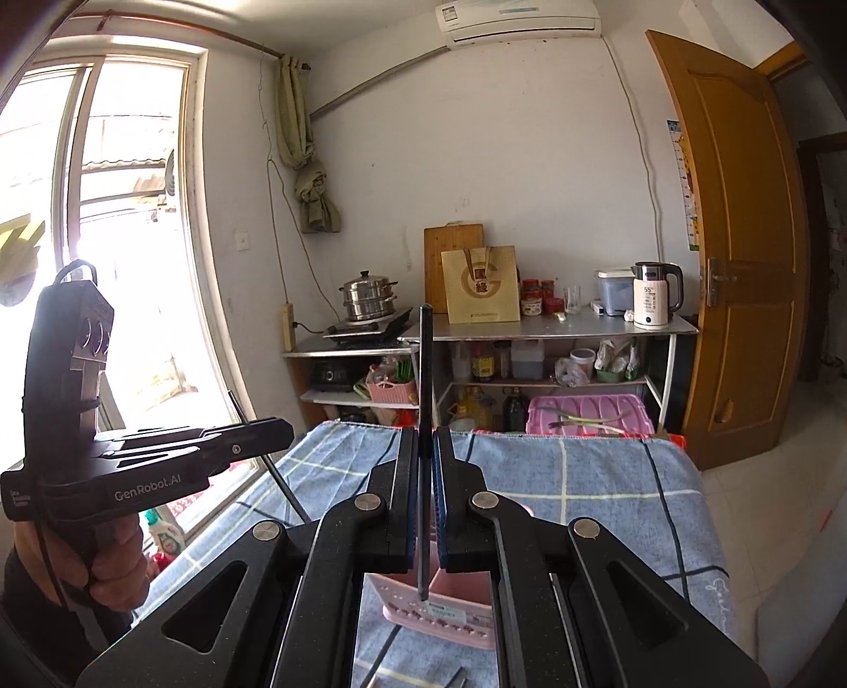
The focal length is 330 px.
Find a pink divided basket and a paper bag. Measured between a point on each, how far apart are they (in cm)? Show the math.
Pink divided basket: pixel (624, 407), depth ≈ 122.2 cm
Paper bag: pixel (480, 278), depth ≈ 131.8 cm
Gap across the image ≈ 85.0 cm
Depth gap = 131.8 − 122.2 = 9.6 cm
Distance = √(gap across the image² + depth gap²) = √(85.0² + 9.6²) = 85.5 cm
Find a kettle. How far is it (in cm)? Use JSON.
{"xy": [654, 311], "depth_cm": 94.1}
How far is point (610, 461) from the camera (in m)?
0.461
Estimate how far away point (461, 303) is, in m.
1.382
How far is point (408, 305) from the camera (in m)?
1.725
